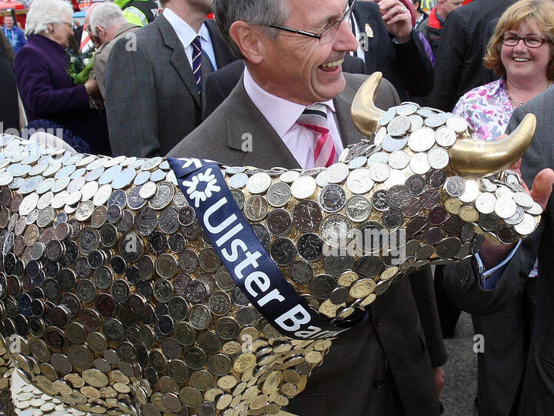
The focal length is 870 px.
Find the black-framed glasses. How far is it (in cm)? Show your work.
Location: (324, 32)
Edges: (262, 25), (349, 18)
Size in the image = √((349 − 262)² + (25 − 18)²) = 87 px
Actual size ≈ 12.3 cm
Distance from the camera = focal length × actual size ÷ size in the image = 870 × 12.3 ÷ 87 = 123.0 cm
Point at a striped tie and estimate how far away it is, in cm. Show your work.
Location: (321, 134)
Edges: (310, 106), (327, 166)
Size in the image = √((327 − 310)² + (166 − 106)²) = 62 px
Actual size ≈ 9.6 cm
Distance from the camera = focal length × actual size ÷ size in the image = 870 × 9.6 ÷ 62 = 134.7 cm
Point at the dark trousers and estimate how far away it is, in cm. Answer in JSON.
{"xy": [503, 366], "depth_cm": 236.5}
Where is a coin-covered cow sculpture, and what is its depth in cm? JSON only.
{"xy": [198, 295], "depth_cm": 97.2}
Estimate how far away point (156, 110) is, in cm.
206.9
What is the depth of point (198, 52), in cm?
218.2
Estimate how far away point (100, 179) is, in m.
1.025
